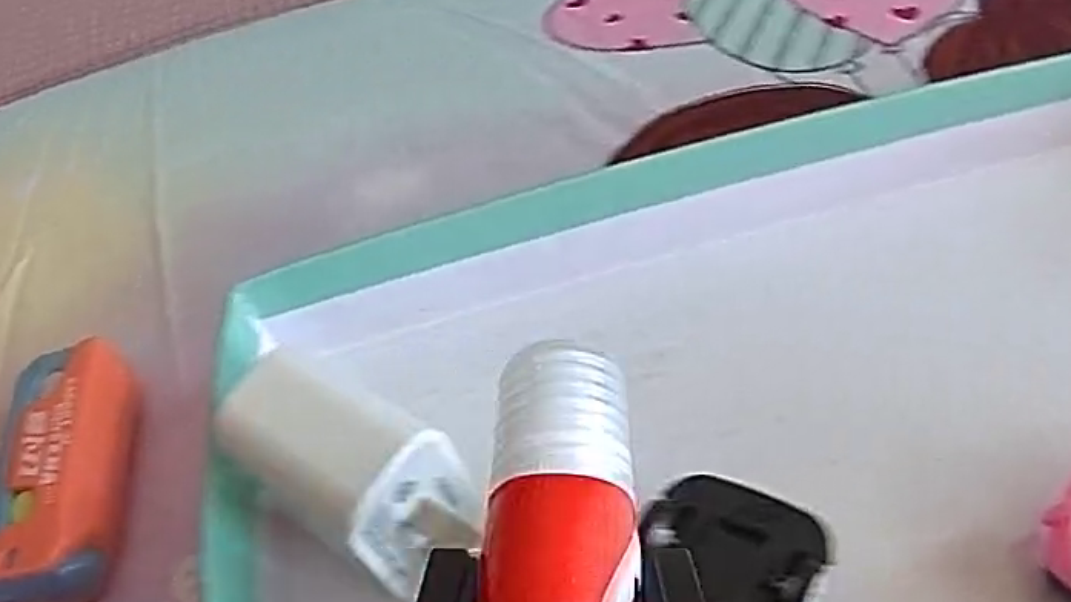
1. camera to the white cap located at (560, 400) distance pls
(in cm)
Its depth is about 12.7 centimetres.
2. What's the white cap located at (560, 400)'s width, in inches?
I'd say 0.7 inches.
